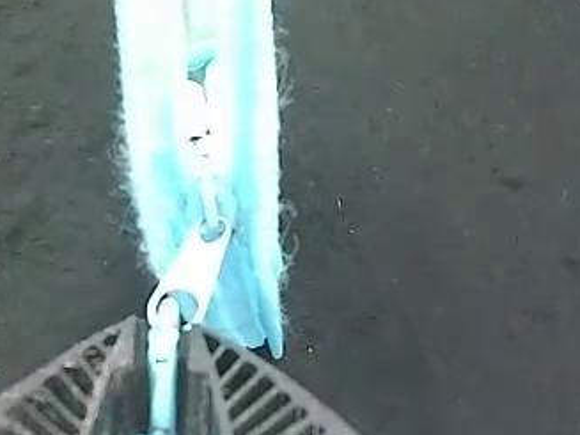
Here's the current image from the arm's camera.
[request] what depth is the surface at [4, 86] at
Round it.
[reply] The depth is 34 centimetres.
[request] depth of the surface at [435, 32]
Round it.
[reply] I'd estimate 41 centimetres.
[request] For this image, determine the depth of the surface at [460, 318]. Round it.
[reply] I'd say 35 centimetres.
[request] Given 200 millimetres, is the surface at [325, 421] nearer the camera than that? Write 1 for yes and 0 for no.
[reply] 1
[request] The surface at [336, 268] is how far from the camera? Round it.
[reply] Somewhere near 35 centimetres.
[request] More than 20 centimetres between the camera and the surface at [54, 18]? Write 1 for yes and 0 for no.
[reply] 1
